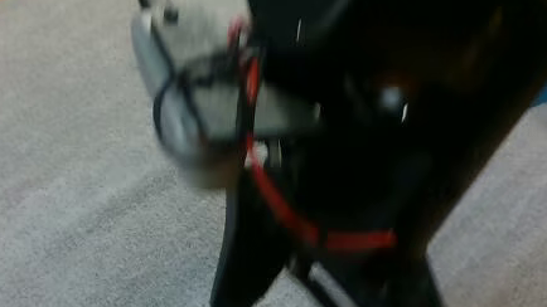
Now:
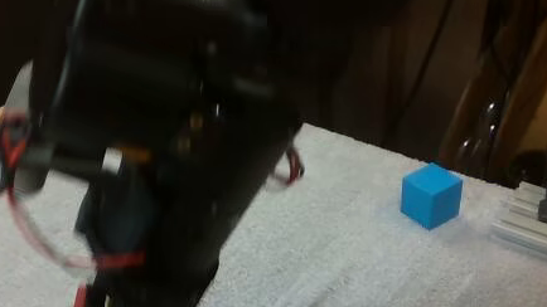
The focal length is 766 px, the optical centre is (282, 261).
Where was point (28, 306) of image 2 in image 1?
[104, 140]
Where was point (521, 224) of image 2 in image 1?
out of view
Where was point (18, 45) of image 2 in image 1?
out of view
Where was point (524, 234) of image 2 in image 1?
out of view
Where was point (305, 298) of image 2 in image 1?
hidden
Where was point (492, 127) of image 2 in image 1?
out of view
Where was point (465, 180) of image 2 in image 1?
out of view
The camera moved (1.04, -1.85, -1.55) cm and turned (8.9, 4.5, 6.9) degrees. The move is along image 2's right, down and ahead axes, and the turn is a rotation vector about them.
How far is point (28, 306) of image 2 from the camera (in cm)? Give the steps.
In image 1: (104, 140)
Lens distortion: small
With the camera's turn undone = (104, 140) rotated by (-8.9, -4.5, -6.9) degrees = (35, 285)
Shift in y = 285 - 306 = -21 px
Pixels from centre = 285 - 261 = 24 px
Depth = (focal length * move down - pixels from centre * move ahead) / shift = (766 * (-1.85) - 24 * (-1.55)) / (-21) = (-1417.1 - (-37.2)) / (-21) = -1379.9 / (-21) = 65.7 cm
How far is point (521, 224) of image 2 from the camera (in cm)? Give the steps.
In image 1: out of view, so can't triangulate
Depth by eye ≈ 69.6 cm
